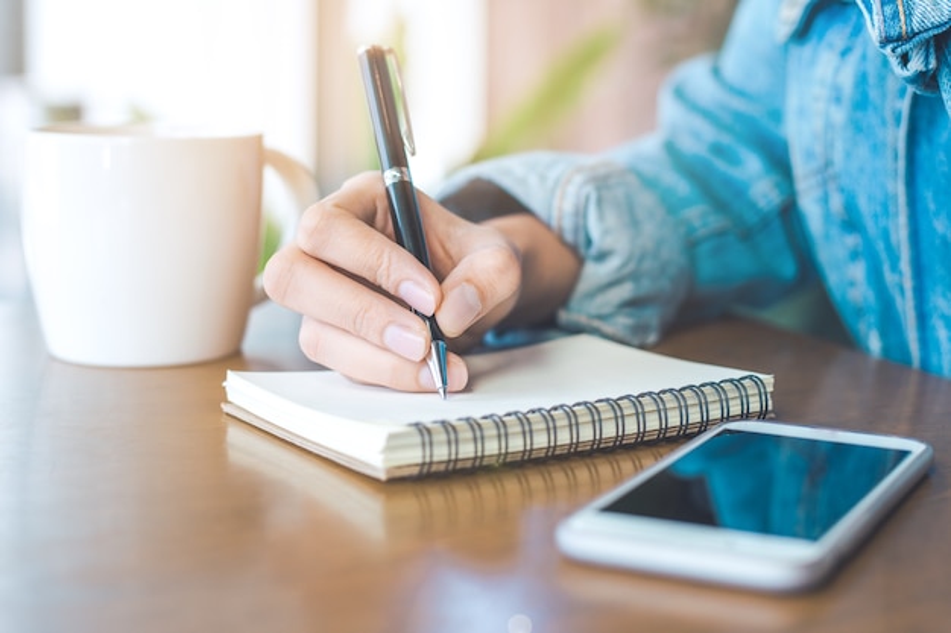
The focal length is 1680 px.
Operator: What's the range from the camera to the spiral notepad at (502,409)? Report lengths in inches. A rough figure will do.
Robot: 19
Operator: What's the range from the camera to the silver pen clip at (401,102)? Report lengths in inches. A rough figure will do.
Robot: 22
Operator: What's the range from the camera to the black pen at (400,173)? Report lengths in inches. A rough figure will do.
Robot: 22
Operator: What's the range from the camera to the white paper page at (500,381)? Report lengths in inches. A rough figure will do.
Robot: 21
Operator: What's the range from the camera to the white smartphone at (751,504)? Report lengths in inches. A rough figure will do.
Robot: 16
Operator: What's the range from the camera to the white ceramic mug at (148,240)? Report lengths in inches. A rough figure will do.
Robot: 23
